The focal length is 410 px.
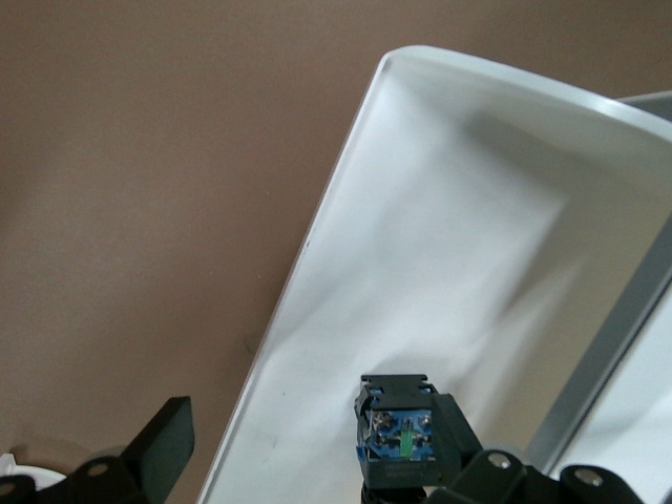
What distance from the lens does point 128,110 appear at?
0.343m

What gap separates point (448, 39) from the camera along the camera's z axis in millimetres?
357

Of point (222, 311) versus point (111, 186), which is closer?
point (111, 186)

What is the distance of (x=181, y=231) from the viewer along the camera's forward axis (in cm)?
37.5

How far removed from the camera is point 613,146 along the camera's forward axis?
142 mm

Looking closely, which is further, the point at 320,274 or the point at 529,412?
the point at 529,412

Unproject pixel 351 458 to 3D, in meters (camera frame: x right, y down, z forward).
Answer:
(0.006, 0.103, 0.203)

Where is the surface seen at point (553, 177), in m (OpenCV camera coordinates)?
(0.093, -0.033, 0.175)

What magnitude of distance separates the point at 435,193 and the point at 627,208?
87 millimetres

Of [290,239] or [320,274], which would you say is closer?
[320,274]

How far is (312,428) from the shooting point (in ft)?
0.639

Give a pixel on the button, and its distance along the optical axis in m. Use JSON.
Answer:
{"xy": [402, 441], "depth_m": 0.167}

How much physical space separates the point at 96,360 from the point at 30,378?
0.066 meters

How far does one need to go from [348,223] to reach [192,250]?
256 mm

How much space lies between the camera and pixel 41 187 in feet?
1.156

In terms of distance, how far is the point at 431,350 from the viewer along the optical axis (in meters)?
0.190

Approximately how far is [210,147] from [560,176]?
28.5 centimetres

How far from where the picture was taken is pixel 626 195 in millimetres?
177
